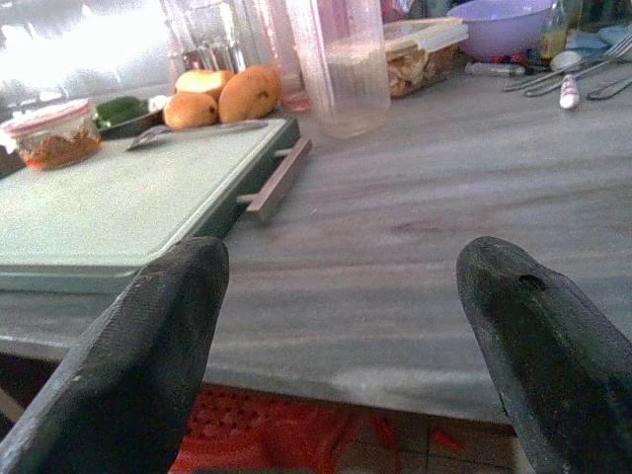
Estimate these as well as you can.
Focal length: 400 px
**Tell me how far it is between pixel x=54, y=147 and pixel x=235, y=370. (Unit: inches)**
17 inches

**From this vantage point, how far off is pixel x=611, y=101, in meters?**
0.35 meters

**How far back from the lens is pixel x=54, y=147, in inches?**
19 inches

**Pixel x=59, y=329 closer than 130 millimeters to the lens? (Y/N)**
N

